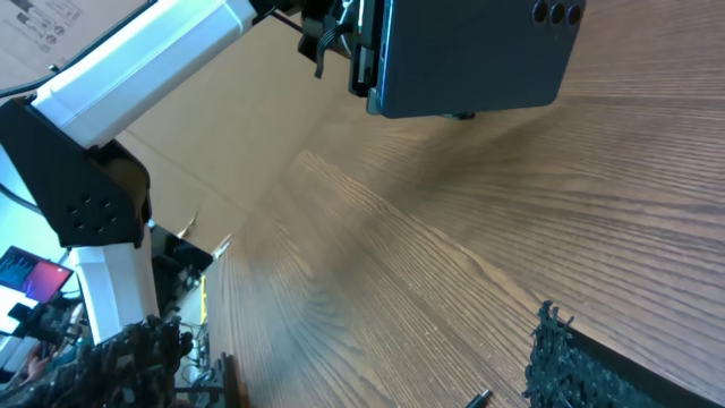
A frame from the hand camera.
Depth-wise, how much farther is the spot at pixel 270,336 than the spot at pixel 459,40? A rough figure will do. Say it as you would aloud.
thirty-five centimetres

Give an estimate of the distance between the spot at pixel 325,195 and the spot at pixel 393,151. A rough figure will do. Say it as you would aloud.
seventeen centimetres

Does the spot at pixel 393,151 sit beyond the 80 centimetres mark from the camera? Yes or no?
no

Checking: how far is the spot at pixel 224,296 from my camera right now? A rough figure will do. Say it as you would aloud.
seventy-eight centimetres

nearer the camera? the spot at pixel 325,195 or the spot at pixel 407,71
the spot at pixel 407,71

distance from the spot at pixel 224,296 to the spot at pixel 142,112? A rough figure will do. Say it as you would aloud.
fifty-six centimetres

